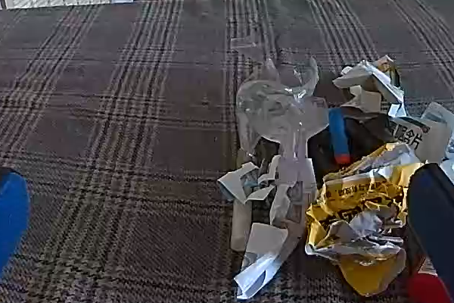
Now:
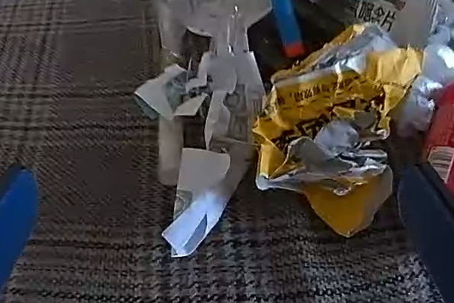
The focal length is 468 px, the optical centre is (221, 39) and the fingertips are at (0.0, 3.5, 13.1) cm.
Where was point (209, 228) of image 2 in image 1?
[266, 281]
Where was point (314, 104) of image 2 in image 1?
[352, 199]
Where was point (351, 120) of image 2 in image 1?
[377, 212]
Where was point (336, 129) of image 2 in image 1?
[366, 217]
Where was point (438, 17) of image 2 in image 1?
out of view
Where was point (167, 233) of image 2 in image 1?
[234, 280]
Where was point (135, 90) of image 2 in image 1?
[218, 179]
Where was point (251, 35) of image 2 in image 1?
[311, 145]
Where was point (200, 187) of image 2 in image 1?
[263, 250]
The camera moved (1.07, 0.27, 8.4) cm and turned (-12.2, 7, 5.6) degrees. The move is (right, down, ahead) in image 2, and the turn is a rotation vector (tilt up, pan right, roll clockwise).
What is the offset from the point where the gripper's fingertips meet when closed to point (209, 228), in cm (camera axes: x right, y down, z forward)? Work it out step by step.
Same point in image 1: (266, 281)
Lens distortion: too large to triangulate
Depth by eye ≈ 20.0 cm
Right of the camera ≈ -0.5 cm
Down from the camera ≈ 8.6 cm
From the fingertips = (right, down, depth) - fingertips = (-0.5, 8.6, 20.0) - (0.0, 3.5, 13.1) = (-0.5, 5.1, 6.9) cm
Between the fingers? no
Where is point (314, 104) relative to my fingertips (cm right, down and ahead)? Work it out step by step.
Same point in image 1: (352, 199)
Lens distortion: too large to triangulate
Depth by eye ≈ 19.9 cm
Right of the camera = (x - centre x) · depth / focal length = (314 - 221) · 19.9 / 468 = 4.0 cm
Down from the camera = (y - centre y) · depth / focal length = (104 - 39) · 19.9 / 468 = 2.8 cm
From the fingertips = (right, down, depth) - fingertips = (4.0, 2.8, 19.9) - (0.0, 3.5, 13.1) = (4.0, -0.7, 6.8) cm
Between the fingers? no
